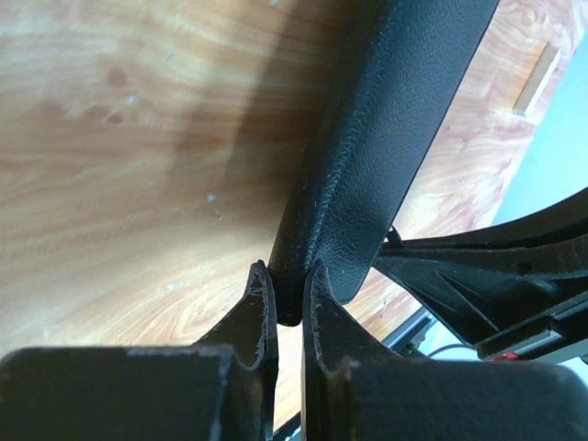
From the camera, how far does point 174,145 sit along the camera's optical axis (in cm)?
13.2

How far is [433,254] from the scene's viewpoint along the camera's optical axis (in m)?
0.224

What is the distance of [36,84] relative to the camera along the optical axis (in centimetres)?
9.5

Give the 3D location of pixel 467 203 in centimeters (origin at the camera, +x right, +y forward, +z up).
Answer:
(21.4, 48.8, 2.1)

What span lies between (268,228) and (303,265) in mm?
64

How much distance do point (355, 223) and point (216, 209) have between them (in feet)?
0.186

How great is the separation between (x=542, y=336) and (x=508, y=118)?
33.3 centimetres

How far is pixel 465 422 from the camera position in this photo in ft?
0.100

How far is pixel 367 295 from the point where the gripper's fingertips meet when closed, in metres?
0.224

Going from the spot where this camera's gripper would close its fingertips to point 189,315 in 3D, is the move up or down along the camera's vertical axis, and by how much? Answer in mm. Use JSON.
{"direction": "down", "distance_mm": 24}

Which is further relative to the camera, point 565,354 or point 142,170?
point 565,354

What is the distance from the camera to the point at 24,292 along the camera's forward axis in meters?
0.116

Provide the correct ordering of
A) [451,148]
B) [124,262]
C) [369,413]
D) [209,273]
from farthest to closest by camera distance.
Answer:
[451,148], [209,273], [124,262], [369,413]

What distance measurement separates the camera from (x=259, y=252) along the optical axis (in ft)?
0.650

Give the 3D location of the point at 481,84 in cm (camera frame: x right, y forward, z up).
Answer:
(15.9, 33.4, 11.4)

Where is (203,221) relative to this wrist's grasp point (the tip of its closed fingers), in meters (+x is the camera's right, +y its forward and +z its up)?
(-0.035, 0.010, 0.018)

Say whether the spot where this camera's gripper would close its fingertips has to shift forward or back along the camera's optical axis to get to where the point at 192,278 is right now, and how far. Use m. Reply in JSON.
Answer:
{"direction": "forward", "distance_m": 0.020}

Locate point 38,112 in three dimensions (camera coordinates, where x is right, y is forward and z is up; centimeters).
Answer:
(-6.3, 9.8, 2.7)

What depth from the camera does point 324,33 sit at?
0.163 m

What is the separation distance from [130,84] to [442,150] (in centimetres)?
28.2

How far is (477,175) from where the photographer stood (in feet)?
1.540

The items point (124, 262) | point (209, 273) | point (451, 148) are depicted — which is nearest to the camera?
point (124, 262)

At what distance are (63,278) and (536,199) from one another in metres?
0.741

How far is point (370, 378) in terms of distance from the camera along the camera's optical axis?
3.3 centimetres

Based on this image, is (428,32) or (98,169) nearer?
(98,169)

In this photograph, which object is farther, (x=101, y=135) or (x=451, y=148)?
(x=451, y=148)
